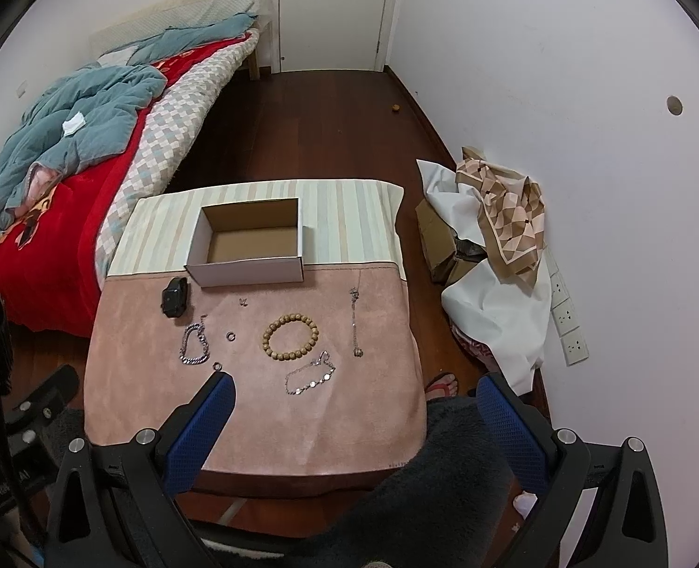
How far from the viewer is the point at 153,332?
0.393 m

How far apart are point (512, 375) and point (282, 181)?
2.521 ft

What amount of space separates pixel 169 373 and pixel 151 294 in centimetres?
15.2

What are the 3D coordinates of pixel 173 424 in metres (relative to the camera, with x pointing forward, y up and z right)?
(0.069, -0.043, -0.054)

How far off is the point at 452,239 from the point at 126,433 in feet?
3.064

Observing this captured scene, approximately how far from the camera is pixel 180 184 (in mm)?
1163

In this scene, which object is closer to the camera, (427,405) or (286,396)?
(286,396)

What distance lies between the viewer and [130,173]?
536 millimetres

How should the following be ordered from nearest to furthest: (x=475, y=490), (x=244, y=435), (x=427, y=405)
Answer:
(x=475, y=490) → (x=244, y=435) → (x=427, y=405)

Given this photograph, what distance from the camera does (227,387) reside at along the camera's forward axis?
0.098 metres

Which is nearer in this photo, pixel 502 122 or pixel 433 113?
pixel 502 122

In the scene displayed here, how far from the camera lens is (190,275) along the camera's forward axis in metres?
0.407

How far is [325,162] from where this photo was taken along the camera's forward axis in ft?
4.213

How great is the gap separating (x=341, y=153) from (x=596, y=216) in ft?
3.764

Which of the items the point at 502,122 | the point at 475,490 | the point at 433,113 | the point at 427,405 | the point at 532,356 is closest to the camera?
the point at 475,490

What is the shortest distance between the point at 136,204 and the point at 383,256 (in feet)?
1.897

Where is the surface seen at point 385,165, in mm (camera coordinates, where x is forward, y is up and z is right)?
(1305, 573, 172)

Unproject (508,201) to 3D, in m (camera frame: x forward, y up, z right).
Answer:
(0.757, 0.255, 0.482)

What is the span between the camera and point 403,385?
1.289ft

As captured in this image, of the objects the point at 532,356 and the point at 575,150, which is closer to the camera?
the point at 575,150

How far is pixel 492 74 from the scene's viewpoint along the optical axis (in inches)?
30.55

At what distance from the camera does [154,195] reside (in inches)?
22.68

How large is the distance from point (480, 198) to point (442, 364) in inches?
22.72
